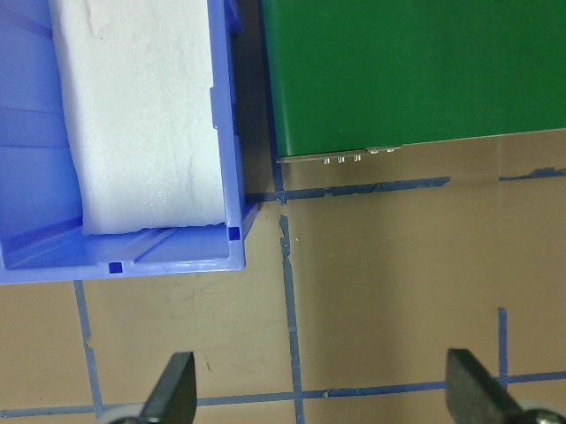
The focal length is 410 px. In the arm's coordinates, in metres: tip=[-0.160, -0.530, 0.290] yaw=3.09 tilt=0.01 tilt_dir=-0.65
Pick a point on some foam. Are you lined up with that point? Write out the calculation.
Foam: pixel (134, 61)
Going straight down, the gripper lands at: (301, 236)
Offset right in the image ≈ -0.159 m
Offset up in the image ≈ 0.182 m
Image right, in the arm's axes = (cos(yaw), sin(yaw)) = (cos(3.09), sin(3.09)) = (-0.999, 0.052)
Image up, in the arm's axes = (-sin(yaw), cos(yaw)) = (-0.052, -0.999)
Move = offset right × image right + offset up × image up = -0.159 × (-0.999, 0.052) + 0.182 × (-0.052, -0.999) = (0.149, -0.190) m
Goal = tip + move = (-0.160, -0.530) + (0.149, -0.190) = (-0.011, -0.720) m
Length of the move = √(0.149² + (-0.190)²) = 0.241 m
Lined up (within 0.02 m)? 0.241 ≥ 0.02, so no
